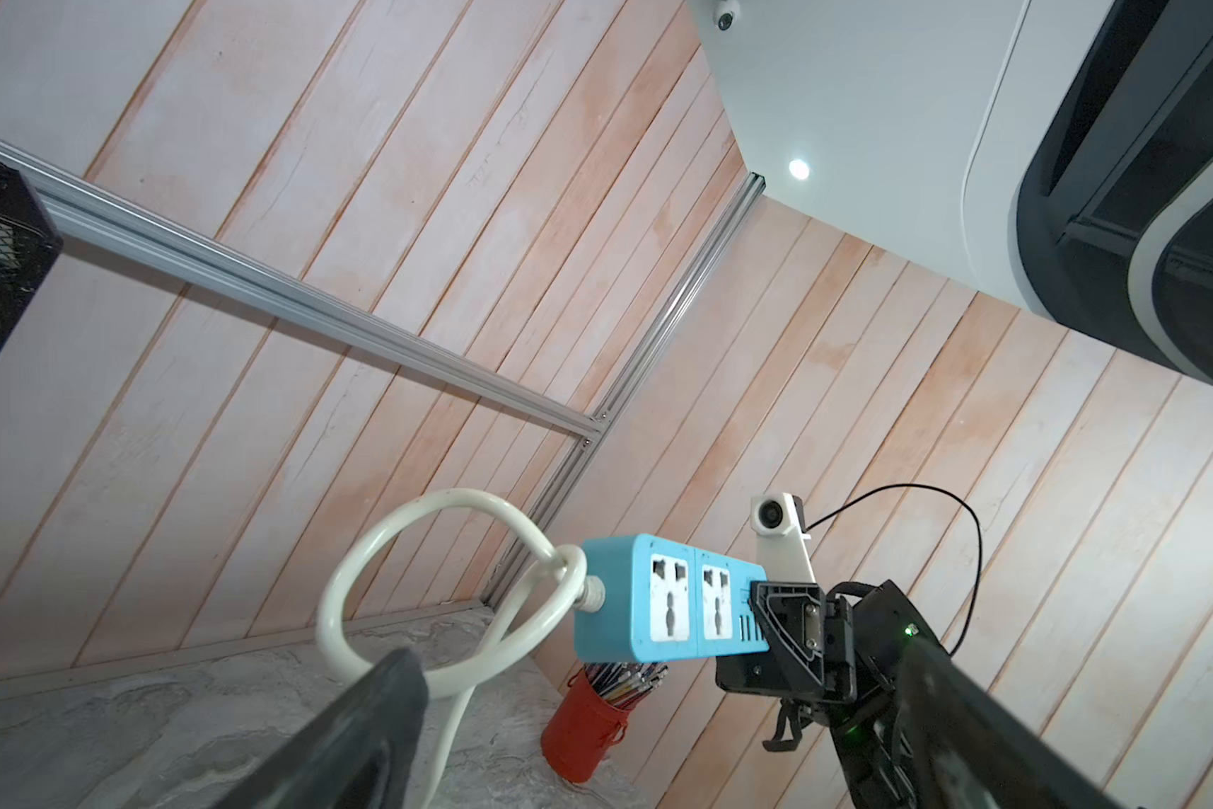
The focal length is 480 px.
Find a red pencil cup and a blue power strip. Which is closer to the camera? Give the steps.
Red pencil cup: pixel (583, 730), depth ~ 65.4 cm
Blue power strip: pixel (672, 612), depth ~ 20.9 cm
Comparison: 20.9 < 65.4
Closer to the camera: blue power strip
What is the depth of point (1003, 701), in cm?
65.6
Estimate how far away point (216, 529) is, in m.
0.486
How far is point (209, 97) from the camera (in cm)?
33.8
